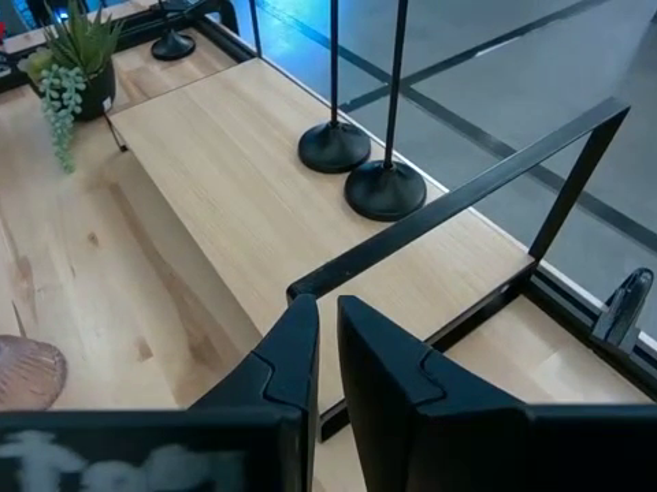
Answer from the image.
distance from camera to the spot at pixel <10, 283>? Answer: 38.8 cm.
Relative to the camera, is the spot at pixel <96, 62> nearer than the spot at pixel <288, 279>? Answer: No.
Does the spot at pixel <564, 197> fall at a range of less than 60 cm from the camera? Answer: Yes.
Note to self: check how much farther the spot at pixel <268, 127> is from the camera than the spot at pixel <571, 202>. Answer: 15.9 cm.
